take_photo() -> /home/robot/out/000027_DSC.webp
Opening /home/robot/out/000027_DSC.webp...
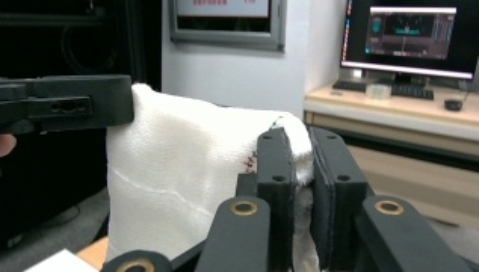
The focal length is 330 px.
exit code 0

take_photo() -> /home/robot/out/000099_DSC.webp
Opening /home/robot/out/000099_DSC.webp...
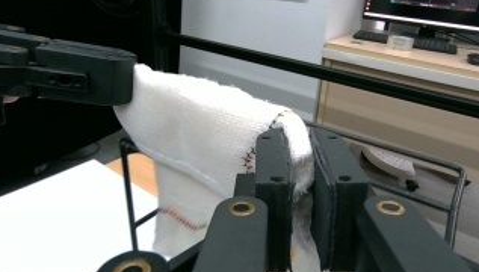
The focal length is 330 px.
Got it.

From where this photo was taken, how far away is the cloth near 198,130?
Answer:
Approximately 15.0 cm
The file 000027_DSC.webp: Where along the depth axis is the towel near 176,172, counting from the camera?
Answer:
Approximately 16.4 cm
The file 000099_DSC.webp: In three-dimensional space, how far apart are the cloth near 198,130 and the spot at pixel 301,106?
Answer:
Approximately 138.9 cm
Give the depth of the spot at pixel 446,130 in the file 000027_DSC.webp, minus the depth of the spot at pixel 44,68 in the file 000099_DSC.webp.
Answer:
91.0 cm
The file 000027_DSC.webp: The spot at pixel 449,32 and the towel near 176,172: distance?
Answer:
Approximately 156.5 cm
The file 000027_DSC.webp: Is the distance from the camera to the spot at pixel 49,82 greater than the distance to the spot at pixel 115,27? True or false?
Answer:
False
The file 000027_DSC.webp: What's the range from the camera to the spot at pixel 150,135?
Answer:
Approximately 16.8 cm
